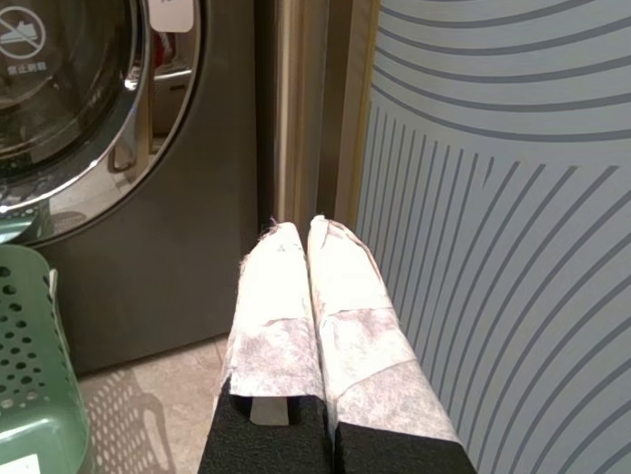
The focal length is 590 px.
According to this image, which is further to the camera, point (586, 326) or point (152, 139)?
point (152, 139)

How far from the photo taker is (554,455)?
29.1 cm

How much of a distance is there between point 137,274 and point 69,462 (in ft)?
0.942

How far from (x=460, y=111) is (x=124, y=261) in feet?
2.016

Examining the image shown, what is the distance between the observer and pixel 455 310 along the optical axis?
1.112 feet

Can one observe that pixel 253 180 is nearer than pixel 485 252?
No

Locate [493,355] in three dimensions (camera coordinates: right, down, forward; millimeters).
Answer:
(92, 62, 317)

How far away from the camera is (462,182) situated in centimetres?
30.7

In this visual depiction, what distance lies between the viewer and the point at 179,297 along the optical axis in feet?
2.921

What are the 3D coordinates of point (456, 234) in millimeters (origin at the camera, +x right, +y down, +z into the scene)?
(72, -1, 320)

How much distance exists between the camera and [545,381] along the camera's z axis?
11.21 inches

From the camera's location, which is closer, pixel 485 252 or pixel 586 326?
pixel 586 326

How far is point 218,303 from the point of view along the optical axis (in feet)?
3.077

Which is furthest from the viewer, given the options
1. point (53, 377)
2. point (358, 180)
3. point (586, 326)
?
point (53, 377)

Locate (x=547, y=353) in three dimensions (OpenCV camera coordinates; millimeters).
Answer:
(105, 53, 279)

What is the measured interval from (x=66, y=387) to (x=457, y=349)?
0.670 metres

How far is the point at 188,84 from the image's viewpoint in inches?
27.12

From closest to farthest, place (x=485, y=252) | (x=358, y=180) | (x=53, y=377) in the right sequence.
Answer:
(x=485, y=252)
(x=358, y=180)
(x=53, y=377)

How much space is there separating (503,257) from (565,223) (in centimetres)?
4.5

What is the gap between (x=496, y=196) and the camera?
284 millimetres

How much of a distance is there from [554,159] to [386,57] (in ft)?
0.453

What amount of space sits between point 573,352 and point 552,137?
93mm

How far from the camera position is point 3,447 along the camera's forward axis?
0.809 m
